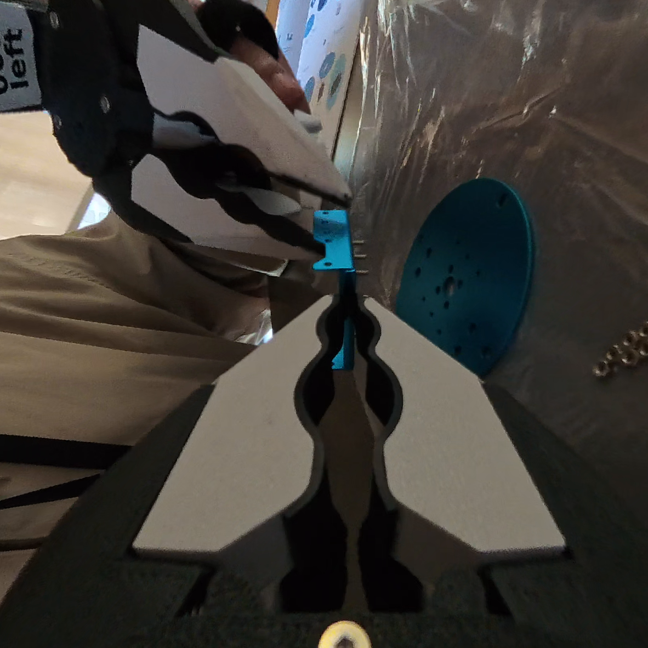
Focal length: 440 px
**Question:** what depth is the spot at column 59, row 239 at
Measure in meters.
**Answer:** around 0.39 m

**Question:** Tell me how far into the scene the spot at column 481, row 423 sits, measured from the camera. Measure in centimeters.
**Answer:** around 8 cm

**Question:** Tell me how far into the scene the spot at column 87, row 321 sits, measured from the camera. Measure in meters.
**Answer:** around 0.36 m

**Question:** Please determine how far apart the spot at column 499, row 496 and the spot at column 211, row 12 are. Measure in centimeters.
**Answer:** around 20 cm

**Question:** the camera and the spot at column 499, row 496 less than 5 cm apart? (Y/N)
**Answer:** N

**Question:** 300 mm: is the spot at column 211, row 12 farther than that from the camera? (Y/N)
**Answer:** N

